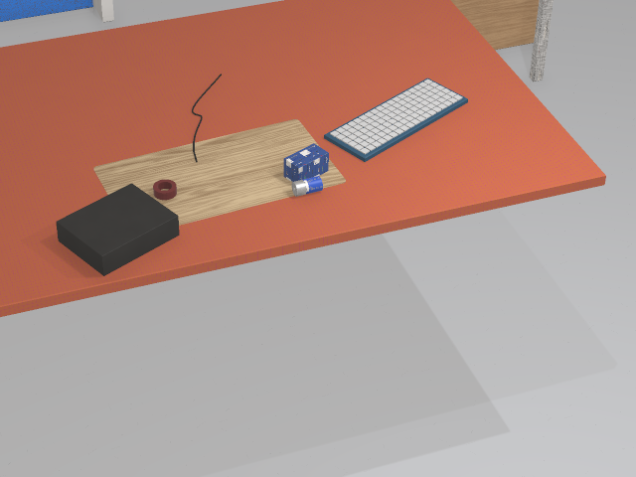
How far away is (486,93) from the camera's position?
3504 millimetres

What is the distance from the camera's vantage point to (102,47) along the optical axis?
3.641 m

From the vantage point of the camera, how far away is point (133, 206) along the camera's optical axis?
9.970 ft

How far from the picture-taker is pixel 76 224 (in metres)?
2.988

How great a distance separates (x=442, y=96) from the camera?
3.459 m

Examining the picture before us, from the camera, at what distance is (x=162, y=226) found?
2.997m

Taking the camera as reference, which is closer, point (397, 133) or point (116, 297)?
point (397, 133)

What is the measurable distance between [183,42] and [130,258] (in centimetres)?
87.9

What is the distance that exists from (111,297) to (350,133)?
127.3 centimetres

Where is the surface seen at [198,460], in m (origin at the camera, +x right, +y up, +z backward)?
(-0.315, -0.584, -3.811)

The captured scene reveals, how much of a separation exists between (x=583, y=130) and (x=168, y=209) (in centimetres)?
239.6

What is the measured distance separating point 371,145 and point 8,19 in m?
2.699

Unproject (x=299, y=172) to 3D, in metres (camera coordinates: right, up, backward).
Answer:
(-0.040, 0.145, -3.170)

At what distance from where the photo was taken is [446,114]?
342.6cm

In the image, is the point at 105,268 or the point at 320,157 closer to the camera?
the point at 105,268

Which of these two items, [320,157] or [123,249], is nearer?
[123,249]

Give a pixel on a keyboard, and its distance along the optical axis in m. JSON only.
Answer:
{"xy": [396, 119], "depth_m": 3.379}

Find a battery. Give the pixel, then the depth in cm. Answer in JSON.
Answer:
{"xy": [307, 186], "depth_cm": 315.0}

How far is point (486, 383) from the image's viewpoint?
406.0 cm
